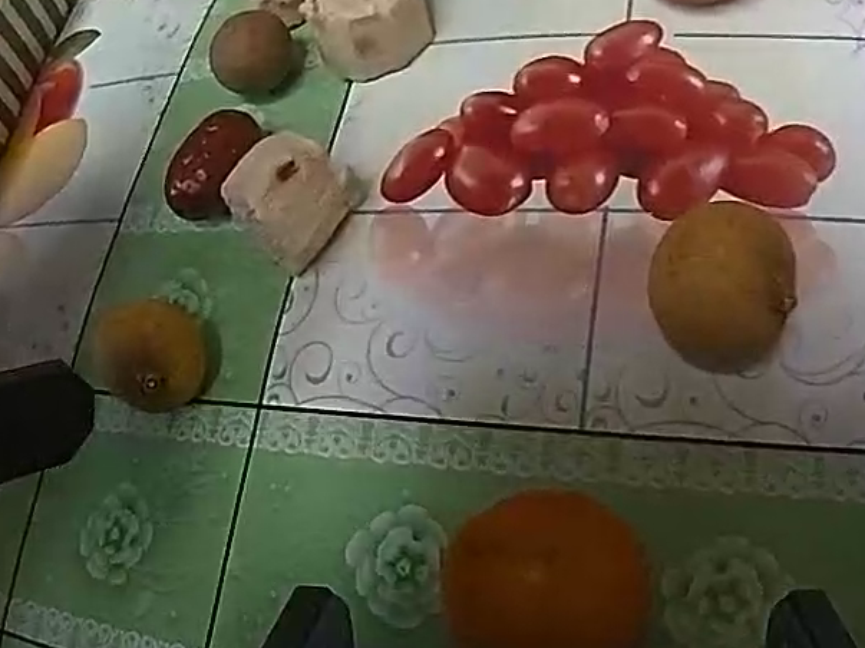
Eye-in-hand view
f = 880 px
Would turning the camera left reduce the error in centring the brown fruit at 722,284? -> No.
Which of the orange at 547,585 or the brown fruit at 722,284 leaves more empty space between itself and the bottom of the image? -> The brown fruit.
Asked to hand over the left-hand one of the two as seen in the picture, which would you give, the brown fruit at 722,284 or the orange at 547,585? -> The orange.
